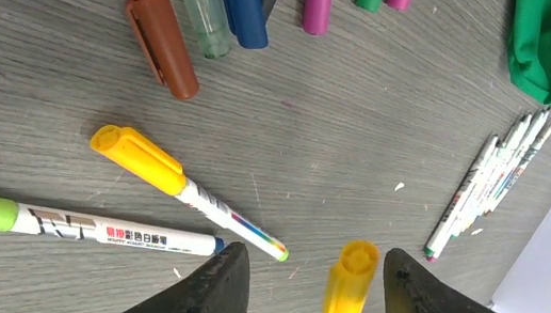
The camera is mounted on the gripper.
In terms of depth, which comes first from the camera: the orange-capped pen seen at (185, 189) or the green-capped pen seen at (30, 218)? green-capped pen
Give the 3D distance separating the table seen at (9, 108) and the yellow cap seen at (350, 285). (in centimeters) 12
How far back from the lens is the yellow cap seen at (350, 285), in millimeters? 137
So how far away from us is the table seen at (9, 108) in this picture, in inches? 6
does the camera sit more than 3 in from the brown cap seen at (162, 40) Yep
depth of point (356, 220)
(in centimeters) 33
